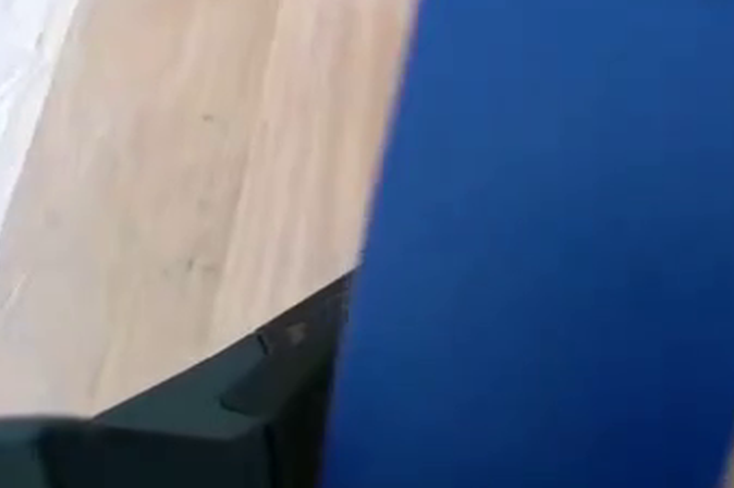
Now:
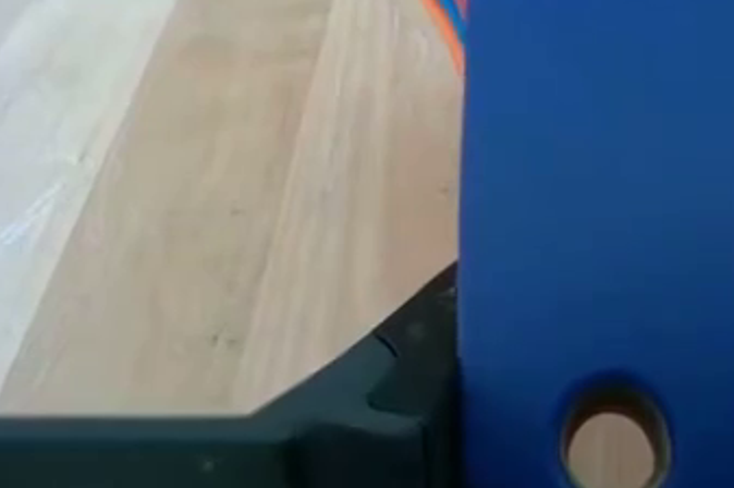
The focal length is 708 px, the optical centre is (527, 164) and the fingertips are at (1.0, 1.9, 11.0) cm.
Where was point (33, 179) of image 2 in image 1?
out of view
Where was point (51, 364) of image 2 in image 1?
[23, 285]
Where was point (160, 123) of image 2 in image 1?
[121, 2]
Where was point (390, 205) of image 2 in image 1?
[378, 120]
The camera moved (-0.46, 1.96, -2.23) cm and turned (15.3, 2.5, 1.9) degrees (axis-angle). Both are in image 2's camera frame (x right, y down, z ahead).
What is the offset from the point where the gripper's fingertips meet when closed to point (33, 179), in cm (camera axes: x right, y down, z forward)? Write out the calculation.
Match in image 1: out of view, so can't triangulate
Depth by eye ≈ 17.0 cm
Right of the camera = (x - centre x) · depth / focal length = (33 - 527) · 17.0 / 708 = -11.9 cm
Down from the camera = (y - centre y) · depth / focal length = (179 - 164) · 17.0 / 708 = 0.4 cm
Offset = (right, down, depth) - fingertips = (-11.9, 0.4, 17.0) - (1.0, 1.9, 11.0) = (-12.9, -1.5, 6.0) cm
Between the fingers? no
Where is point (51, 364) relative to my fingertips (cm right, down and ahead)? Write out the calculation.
Match in image 1: (23, 285)
Lens distortion: small
With the camera's turn undone = (23, 285) rotated by (-15.3, -2.5, -1.9) degrees = (-67, 523)
Parallax in y = 523 - 364 = 159 px
Pixels from centre = 523 - 164 = 359 px
Depth = (focal length · move down - pixels from centre · move ahead) / parallax = (708 · 1.96 - 359 · (-2.23)) / 159 = (1387.68 - (-800.57)) / 159 = 2188.25 / 159 = 13.8 cm
Right of the camera ≈ -9.4 cm
Down from the camera ≈ 4.0 cm
Offset = (right, down, depth) - fingertips = (-9.4, 4.0, 13.8) - (1.0, 1.9, 11.0) = (-10.4, 2.1, 2.8) cm
Between the fingers? no
